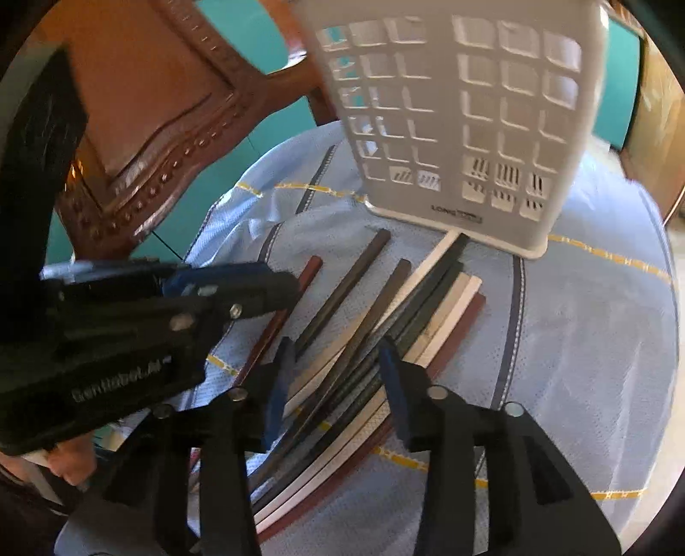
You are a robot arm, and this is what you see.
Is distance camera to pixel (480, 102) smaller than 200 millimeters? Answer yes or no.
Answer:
yes
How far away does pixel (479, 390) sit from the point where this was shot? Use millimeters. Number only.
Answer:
114
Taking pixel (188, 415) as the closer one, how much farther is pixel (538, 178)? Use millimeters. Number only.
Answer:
23
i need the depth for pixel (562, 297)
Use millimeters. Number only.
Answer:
121
